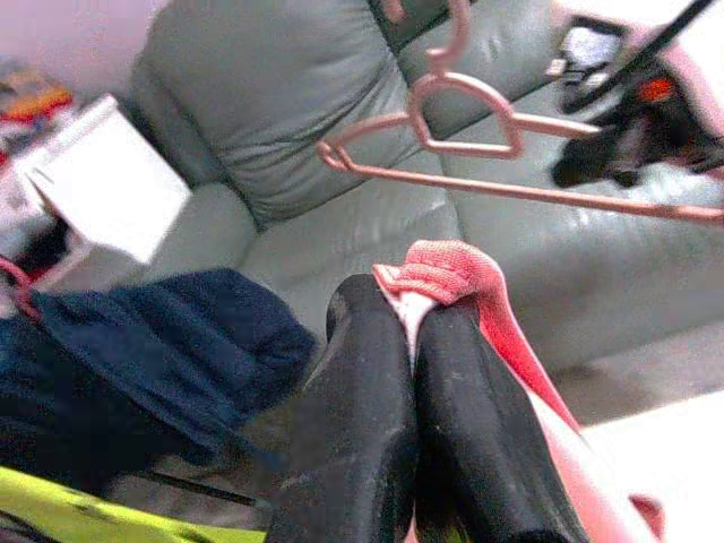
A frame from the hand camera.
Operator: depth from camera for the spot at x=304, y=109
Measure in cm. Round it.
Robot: 106 centimeters.
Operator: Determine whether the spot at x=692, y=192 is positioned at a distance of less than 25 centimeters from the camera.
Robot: No.
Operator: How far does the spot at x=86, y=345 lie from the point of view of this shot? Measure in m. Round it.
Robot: 0.47 meters.
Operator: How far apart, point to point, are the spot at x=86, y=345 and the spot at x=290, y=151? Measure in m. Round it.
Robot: 0.73 meters.
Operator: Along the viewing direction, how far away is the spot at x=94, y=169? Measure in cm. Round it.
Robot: 97 centimeters.
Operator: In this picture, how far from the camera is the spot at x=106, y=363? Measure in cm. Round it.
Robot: 47 centimeters.
